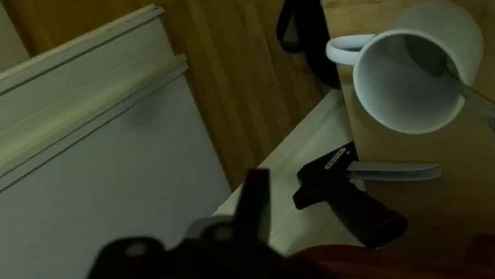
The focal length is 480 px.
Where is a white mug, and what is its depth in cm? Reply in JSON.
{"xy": [410, 99], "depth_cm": 38.2}
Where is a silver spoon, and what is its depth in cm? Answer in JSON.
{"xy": [427, 56], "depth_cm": 40.1}
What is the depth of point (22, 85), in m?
1.354
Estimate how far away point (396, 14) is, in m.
0.423
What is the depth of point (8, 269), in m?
1.330
